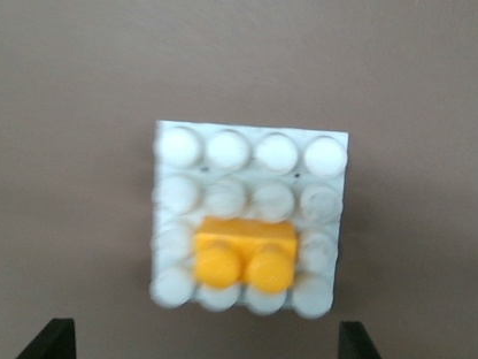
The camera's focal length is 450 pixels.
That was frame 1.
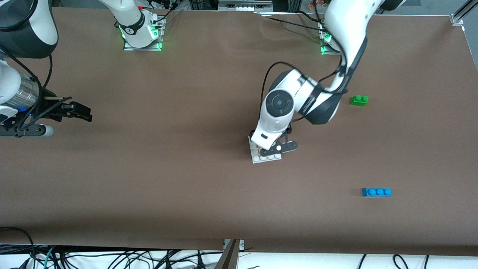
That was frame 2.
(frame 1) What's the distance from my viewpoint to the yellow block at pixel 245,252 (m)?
0.273

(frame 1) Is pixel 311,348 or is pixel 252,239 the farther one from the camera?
pixel 311,348

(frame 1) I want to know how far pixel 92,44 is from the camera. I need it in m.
0.295

